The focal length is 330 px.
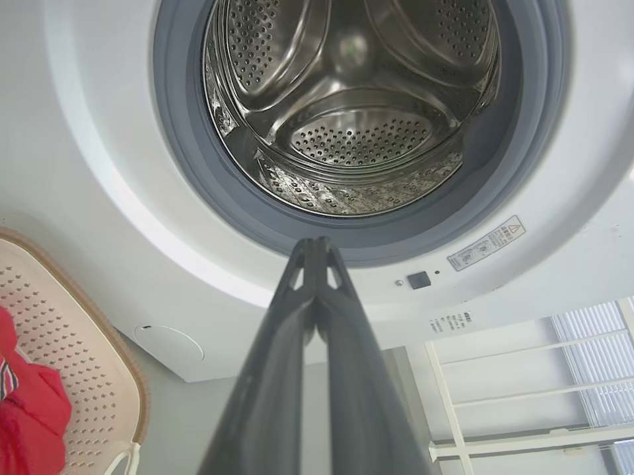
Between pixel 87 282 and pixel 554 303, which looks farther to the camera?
pixel 87 282

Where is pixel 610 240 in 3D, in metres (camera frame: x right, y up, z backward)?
(0.273, -0.003, -0.288)

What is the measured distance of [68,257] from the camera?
1.345 feet

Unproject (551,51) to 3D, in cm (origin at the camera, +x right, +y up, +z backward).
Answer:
(17.1, 13.6, -22.2)

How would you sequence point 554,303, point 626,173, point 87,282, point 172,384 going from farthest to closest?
point 172,384 > point 87,282 > point 554,303 > point 626,173

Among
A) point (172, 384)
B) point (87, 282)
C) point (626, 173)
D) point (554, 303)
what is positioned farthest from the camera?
point (172, 384)

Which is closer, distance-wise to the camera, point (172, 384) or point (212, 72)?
point (212, 72)

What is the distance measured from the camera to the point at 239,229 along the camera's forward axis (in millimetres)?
363

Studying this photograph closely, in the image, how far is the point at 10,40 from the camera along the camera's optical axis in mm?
253

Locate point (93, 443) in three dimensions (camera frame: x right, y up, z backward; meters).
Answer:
(-0.264, -0.245, -0.378)

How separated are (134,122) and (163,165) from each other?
0.048 metres

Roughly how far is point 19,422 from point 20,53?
374 mm

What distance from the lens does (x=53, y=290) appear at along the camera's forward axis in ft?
1.167

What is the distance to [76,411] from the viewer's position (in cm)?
40.7

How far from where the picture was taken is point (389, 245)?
355 millimetres

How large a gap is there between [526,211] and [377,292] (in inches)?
7.12

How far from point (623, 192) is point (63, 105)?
0.497 metres

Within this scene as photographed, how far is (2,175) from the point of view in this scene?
0.344 m

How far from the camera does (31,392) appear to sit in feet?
1.184

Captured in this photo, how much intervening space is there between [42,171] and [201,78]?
0.195m

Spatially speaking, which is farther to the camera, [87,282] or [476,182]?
[87,282]

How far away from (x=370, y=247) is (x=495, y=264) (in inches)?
5.31

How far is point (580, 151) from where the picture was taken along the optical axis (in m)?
0.261
